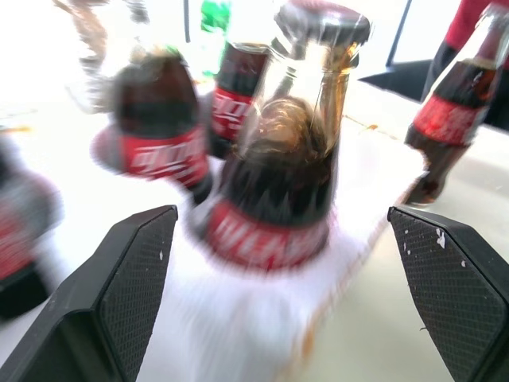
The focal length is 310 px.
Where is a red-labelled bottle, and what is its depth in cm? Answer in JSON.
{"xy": [449, 117], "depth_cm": 28.4}
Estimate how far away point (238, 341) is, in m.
0.12
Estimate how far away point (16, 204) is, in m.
0.13
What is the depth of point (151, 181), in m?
0.18
